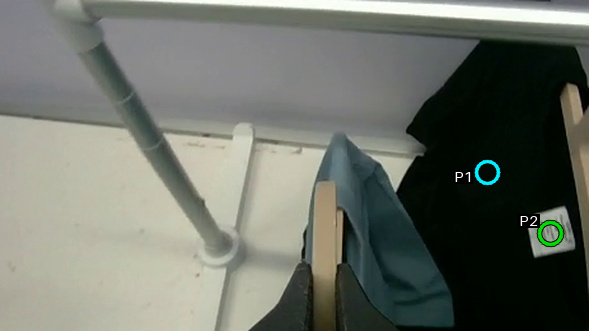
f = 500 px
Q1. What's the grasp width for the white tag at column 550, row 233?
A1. It measures about 3.1 cm.

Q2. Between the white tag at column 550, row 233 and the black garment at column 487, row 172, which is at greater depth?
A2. The black garment, it's more distant.

